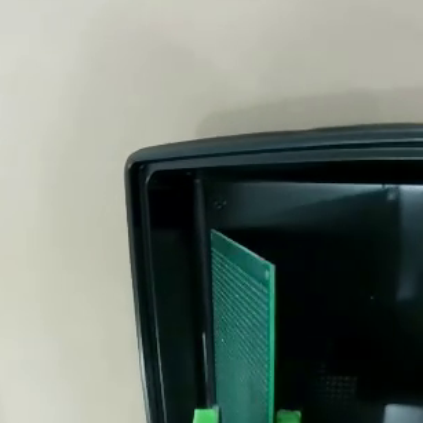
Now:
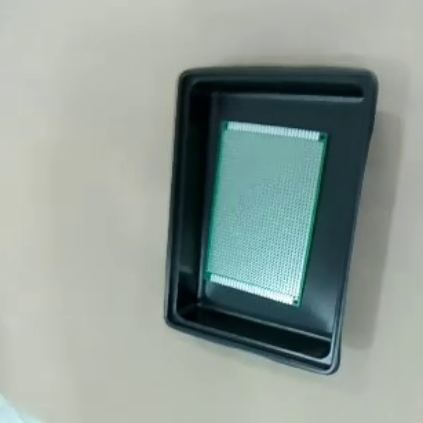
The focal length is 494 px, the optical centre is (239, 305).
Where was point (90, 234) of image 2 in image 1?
[86, 371]
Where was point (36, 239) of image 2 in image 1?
[37, 363]
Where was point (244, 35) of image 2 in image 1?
[231, 67]
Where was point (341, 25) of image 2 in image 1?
[393, 23]
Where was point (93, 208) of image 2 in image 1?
[83, 338]
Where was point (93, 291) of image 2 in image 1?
out of view
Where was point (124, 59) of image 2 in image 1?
[85, 129]
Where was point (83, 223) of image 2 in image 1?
[77, 355]
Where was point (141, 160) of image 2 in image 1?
[122, 279]
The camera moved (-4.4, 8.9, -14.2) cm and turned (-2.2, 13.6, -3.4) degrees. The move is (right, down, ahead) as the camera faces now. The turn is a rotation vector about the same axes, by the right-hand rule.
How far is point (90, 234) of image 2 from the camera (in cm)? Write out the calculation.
Match in image 1: (86, 371)
Lens distortion: too large to triangulate
Estimated depth: about 43.3 cm
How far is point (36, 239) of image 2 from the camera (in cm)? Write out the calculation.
Match in image 1: (37, 363)
Lens distortion: too large to triangulate
Estimated depth: about 47.3 cm
